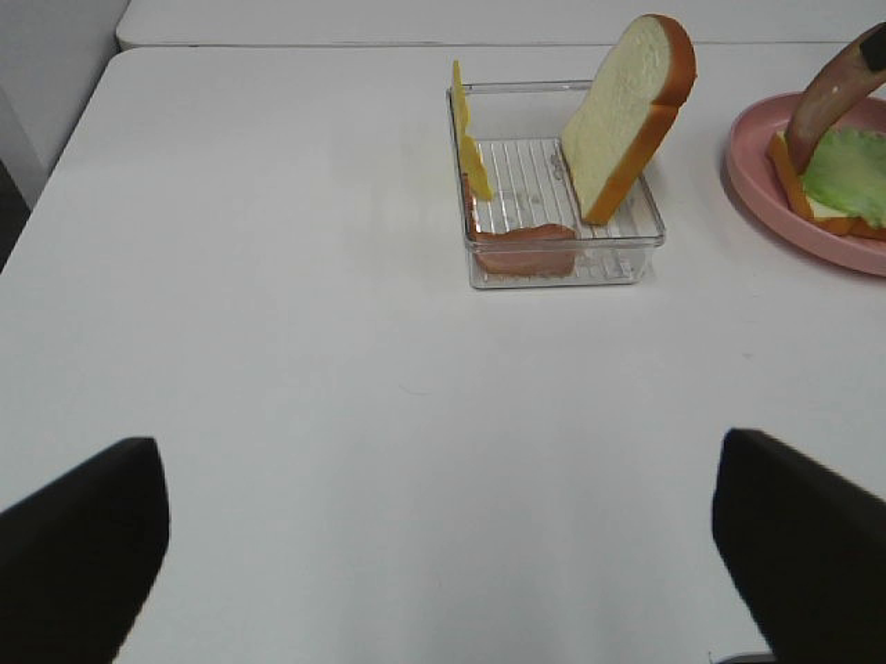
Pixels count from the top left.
Which side would I find the bread slice at pixel (644, 79) on relative to my fingers, left or right?
Right

From the fingertips, how far forward (along the gripper axis) is the bread slice at pixel (644, 79)? A rough figure will do. Write numbers in words.
Thirty-eight centimetres

Teleop question: on the wrist feed, do I drive up or down to aim at the bread slice at pixel (644, 79)?
Up

